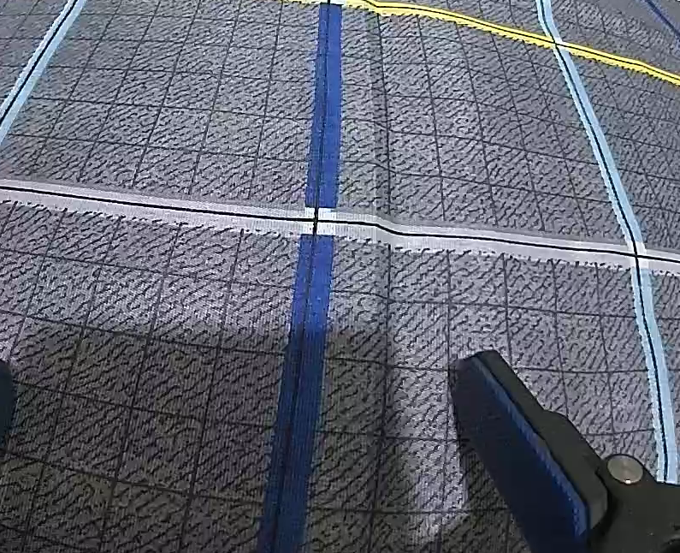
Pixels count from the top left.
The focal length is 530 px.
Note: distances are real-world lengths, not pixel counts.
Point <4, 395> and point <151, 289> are 0.044 metres apart.
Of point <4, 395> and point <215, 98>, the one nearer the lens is point <4, 395>.
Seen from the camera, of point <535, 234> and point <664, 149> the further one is point <664, 149>.
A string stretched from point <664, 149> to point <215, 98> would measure 0.175 metres.
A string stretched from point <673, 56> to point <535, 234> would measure 0.177 metres.
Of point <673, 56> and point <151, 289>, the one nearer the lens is point <151, 289>.
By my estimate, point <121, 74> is 0.154 metres from the camera.
